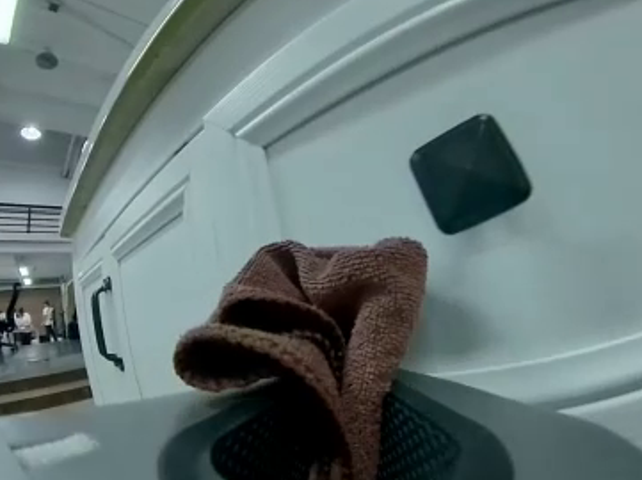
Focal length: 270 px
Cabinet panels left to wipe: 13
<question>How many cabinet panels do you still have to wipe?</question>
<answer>13 panels</answer>
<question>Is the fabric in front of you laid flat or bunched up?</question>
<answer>Bunched up</answer>
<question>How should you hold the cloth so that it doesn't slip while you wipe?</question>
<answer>Grip a thick bunched fold firmly</answer>
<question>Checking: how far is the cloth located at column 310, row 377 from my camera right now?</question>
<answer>0.073 m.</answer>
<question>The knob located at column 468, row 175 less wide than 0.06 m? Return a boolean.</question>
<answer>True</answer>
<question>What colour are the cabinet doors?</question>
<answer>White</answer>
